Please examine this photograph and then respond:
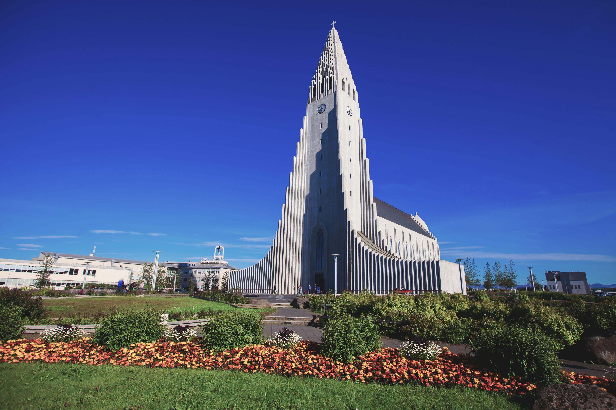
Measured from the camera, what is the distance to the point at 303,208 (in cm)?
4897

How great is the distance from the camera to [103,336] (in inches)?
337

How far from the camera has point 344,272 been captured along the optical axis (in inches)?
1602

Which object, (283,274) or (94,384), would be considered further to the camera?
(283,274)

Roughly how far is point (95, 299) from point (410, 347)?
93.7 feet

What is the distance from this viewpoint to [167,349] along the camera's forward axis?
8.45 metres

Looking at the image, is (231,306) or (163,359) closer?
(163,359)

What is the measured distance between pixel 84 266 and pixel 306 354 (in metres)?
83.7

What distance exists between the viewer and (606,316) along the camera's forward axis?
36.7ft

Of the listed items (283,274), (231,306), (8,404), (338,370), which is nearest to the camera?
(8,404)

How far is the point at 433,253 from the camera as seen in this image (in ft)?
237

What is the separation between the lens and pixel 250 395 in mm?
5793

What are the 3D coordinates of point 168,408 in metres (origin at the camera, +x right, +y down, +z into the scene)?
(-2.27, 3.30, 5.14)

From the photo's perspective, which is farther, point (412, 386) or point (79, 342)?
point (79, 342)

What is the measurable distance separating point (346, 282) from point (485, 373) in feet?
111

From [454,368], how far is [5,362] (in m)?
10.4

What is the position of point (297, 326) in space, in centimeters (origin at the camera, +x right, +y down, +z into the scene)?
(-52, 578, 1505)

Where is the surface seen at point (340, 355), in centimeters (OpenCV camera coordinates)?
(81, 373, 784)

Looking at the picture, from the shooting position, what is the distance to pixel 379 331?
41.6 ft

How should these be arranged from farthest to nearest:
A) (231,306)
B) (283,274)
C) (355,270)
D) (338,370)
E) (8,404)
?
(283,274) → (355,270) → (231,306) → (338,370) → (8,404)

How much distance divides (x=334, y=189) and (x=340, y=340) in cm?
3915

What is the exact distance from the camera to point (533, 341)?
6609 millimetres

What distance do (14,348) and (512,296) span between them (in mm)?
32817
